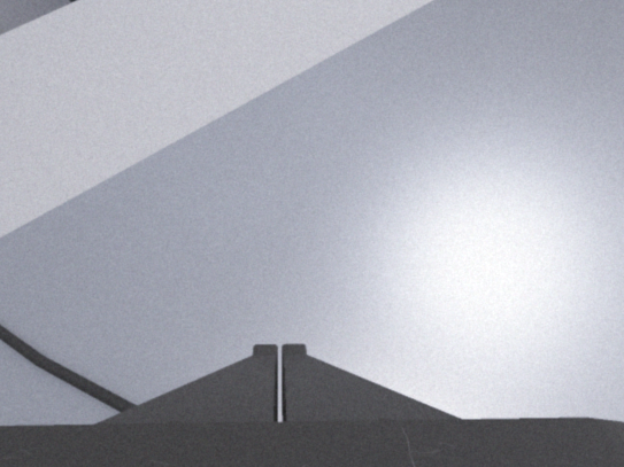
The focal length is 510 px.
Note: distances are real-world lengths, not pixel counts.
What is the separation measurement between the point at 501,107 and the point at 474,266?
0.072m

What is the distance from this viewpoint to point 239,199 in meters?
0.212

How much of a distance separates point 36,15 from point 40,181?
1.160 metres

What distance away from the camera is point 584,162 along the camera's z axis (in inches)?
7.45

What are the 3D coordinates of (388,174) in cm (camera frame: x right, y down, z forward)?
(3.1, -2.3, 20.3)

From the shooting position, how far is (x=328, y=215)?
20.0 cm

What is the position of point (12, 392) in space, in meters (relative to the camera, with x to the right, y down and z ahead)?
(-0.114, 0.061, 0.191)

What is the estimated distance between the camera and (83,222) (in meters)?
0.223

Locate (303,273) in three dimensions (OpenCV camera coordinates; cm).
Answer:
(-0.3, 1.5, 19.0)

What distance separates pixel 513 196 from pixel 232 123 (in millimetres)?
124

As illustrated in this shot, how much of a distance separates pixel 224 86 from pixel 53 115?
3.74 inches

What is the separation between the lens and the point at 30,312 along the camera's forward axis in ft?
0.676

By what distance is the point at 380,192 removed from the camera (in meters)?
0.200

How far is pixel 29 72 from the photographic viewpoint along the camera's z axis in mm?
281

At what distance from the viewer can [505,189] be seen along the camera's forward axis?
0.624 feet

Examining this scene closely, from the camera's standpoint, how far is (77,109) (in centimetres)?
25.9

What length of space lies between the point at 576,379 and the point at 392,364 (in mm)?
54

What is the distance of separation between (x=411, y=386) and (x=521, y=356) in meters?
0.035
